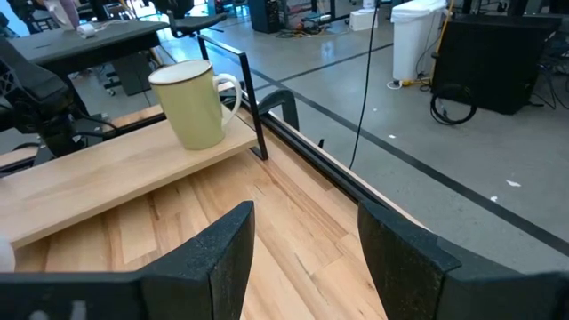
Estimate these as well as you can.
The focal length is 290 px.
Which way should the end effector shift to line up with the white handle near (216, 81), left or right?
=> Pretty sure it's left.
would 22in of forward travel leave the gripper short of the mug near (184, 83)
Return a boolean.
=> False
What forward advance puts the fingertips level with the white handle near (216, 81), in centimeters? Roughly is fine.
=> 35cm from the fingertips.
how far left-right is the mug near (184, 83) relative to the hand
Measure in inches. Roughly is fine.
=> Around 6in to the left.
